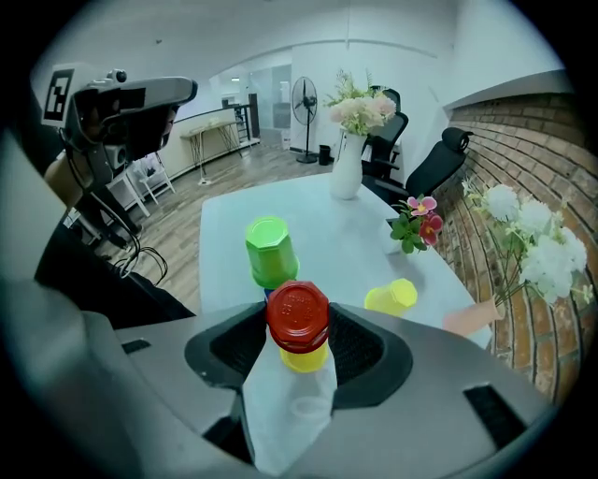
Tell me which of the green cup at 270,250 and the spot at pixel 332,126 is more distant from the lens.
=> Of the green cup at 270,250 and the spot at pixel 332,126, the camera is farther from the spot at pixel 332,126.
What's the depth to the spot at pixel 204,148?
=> The spot at pixel 204,148 lies at roughly 7.3 ft from the camera.
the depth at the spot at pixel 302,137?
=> The camera sees the spot at pixel 302,137 at a depth of 8.3 ft.
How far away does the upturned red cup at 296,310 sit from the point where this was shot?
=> The scene depth at the upturned red cup at 296,310 is 0.3 ft.
